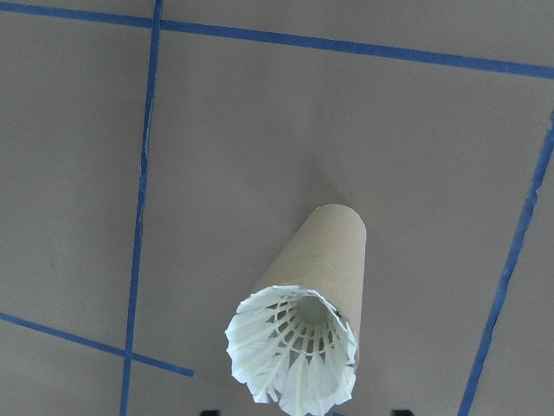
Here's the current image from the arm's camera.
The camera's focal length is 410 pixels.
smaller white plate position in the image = Not found.
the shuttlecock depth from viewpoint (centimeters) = 24.3
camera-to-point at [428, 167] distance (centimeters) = 39.2
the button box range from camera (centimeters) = Not in the image.
